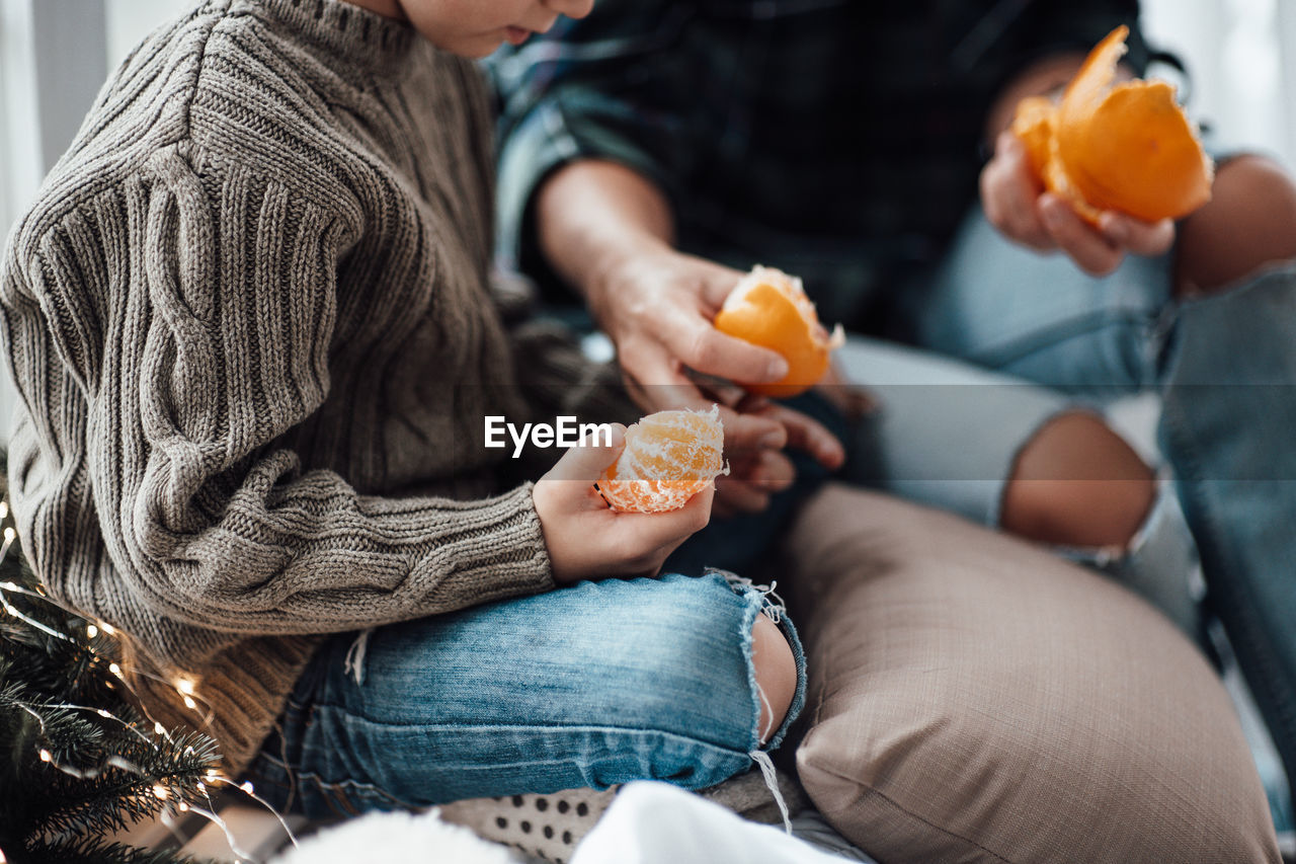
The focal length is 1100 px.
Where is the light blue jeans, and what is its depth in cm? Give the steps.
Pixel: (528, 698)
Opposite edges: (263, 749), (800, 651)
Size in pixels = √((800 - 263)² + (749 - 651)²) = 546 px
Real size ≈ 26.0 cm
Depth = focal length × real size / size in pixels = 1100 × 26.0 / 546 = 52.4 cm
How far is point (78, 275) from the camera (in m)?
0.48
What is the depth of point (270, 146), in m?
0.49
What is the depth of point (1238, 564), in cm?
71.6
